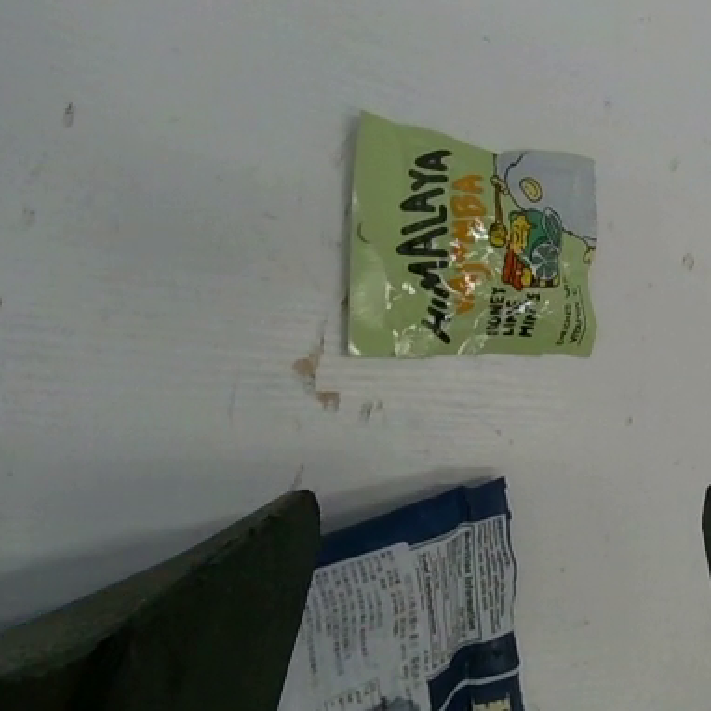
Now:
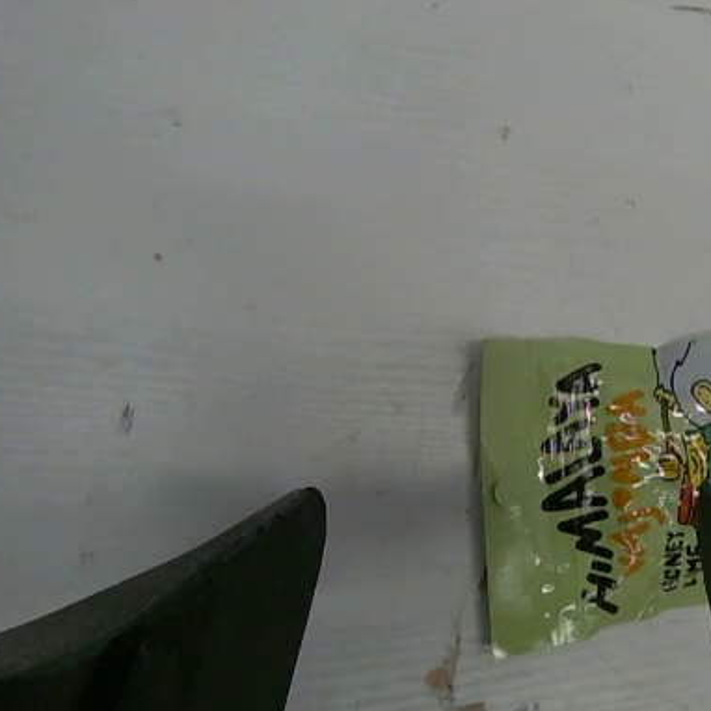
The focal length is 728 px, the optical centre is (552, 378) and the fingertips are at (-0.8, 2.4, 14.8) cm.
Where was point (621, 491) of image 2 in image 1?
[458, 248]
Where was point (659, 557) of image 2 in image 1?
[485, 306]
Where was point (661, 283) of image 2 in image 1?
[505, 105]
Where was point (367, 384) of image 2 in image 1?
[267, 130]
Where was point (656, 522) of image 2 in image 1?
[484, 276]
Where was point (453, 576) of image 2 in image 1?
[322, 291]
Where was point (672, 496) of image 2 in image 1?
[498, 258]
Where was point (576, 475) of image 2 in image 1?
[425, 231]
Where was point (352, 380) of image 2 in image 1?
[255, 126]
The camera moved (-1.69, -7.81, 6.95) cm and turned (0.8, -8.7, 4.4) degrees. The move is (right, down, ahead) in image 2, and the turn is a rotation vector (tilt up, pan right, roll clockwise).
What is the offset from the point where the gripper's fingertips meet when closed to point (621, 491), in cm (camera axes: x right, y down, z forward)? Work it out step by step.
Same point in image 1: (458, 248)
Lens distortion: small
Corrected for the turn = (458, 248) rotated by (-0.8, 8.7, -4.4) degrees = (560, 263)
Shift in y = 263 - 491 = -228 px
Pixels from centre = 263 - 378 = -115 px
Depth = (focal length * move down - pixels from centre * move ahead) / shift = (728 * (-7.81) - (-115) * 6.95) / (-228) = (-5685.68 - (-799.25)) / (-228) = -4886.43 / (-228) = 21.4 cm
Right of the camera = (x - centre x) * depth / focal length = (621 - 552) * 21.4 / 728 = 2.0 cm
Down from the camera = (y - centre y) * depth / focal length = (491 - 378) * 21.4 / 728 = 3.3 cm
Offset = (right, down, depth) - fingertips = (2.0, 3.3, 21.4) - (-0.8, 2.4, 14.8) = (2.8, 0.9, 6.6) cm
Between the fingers? no
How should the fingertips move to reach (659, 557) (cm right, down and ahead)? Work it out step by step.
Same point in image 1: (485, 306)
Lens distortion: small
Corrected for the turn = (485, 306) rotated by (-0.8, 8.7, -4.4) degrees = (591, 318)
Shift in y = 318 - 557 = -239 px
Pixels from centre = 318 - 378 = -60 px
Depth = (focal length * move down - pixels from centre * move ahead) / shift = (728 * (-7.81) - (-60) * 6.95) / (-239) = (-5685.68 - (-417)) / (-239) = -5268.68 / (-239) = 22.0 cm
Right of the camera = (x - centre x) * depth / focal length = (659 - 552) * 22.0 / 728 = 3.2 cm
Down from the camera = (y - centre y) * depth / focal length = (557 - 378) * 22.0 / 728 = 5.4 cm
Offset = (right, down, depth) - fingertips = (3.2, 5.4, 22.0) - (-0.8, 2.4, 14.8) = (4.0, 3.0, 7.2) cm
Between the fingers? no
